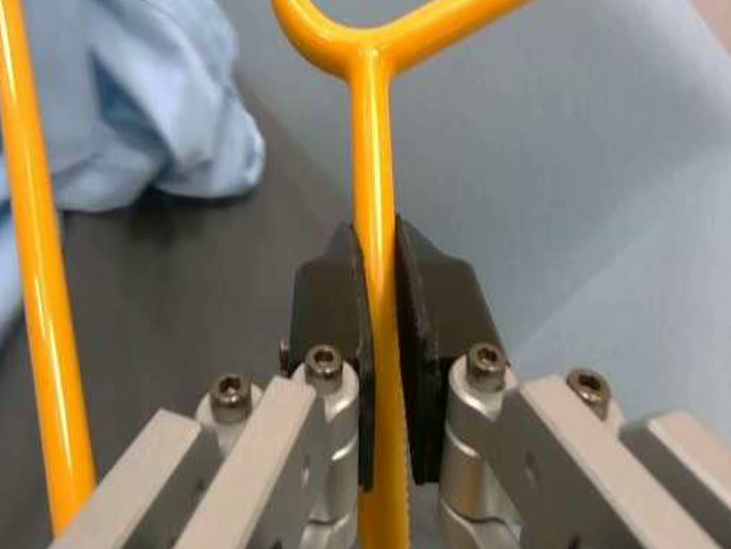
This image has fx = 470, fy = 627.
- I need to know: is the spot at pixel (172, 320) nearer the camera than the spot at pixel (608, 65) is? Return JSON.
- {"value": true}
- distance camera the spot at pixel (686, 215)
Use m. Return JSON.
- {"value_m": 0.466}
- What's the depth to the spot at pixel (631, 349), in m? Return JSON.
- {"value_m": 0.408}
